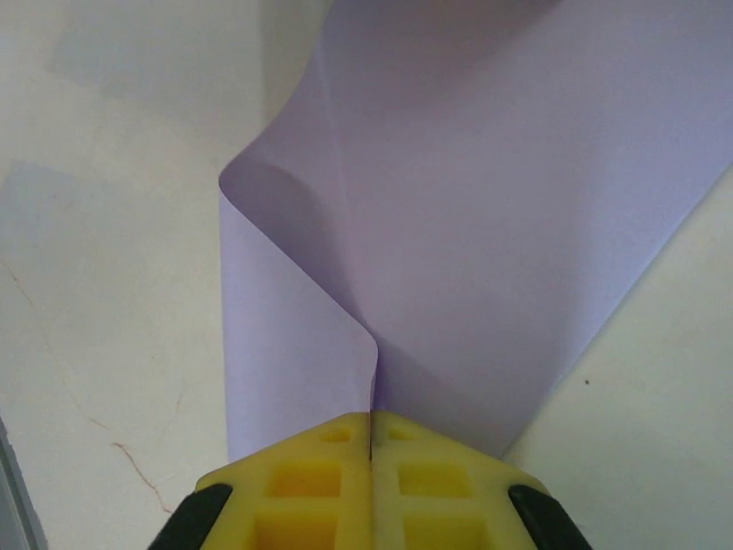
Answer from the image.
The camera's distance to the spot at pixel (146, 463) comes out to 14.9 centimetres.
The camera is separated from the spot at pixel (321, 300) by 11.4 centimetres.
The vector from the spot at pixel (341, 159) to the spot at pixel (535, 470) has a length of 8.2 centimetres.
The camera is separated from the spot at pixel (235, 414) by 12.7 centimetres.
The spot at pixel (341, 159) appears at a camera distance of 11.5 centimetres.
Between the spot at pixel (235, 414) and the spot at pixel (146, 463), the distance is 4.8 centimetres.
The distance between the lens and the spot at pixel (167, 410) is 14.5 centimetres.
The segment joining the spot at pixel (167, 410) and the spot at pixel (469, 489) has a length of 11.2 centimetres.
